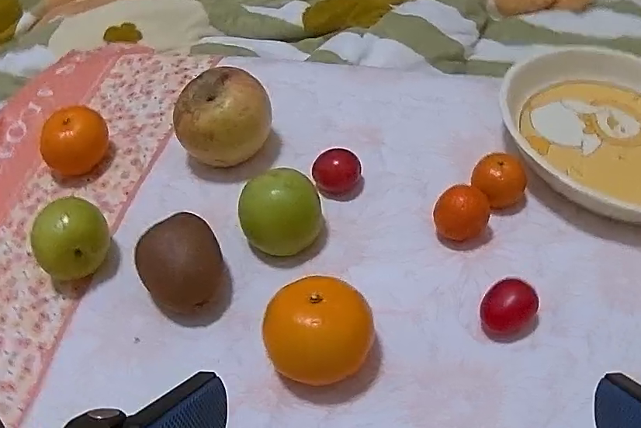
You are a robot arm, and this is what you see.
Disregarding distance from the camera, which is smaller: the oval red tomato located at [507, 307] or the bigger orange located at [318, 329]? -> oval red tomato
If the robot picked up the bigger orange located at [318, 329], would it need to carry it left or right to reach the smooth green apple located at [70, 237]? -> left
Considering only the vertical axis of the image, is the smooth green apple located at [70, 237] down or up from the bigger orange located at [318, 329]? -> up
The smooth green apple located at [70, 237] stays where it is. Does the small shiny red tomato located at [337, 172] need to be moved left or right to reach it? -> left
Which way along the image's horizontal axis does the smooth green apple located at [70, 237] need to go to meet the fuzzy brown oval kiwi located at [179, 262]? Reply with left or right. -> right
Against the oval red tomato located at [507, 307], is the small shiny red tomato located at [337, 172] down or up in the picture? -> up
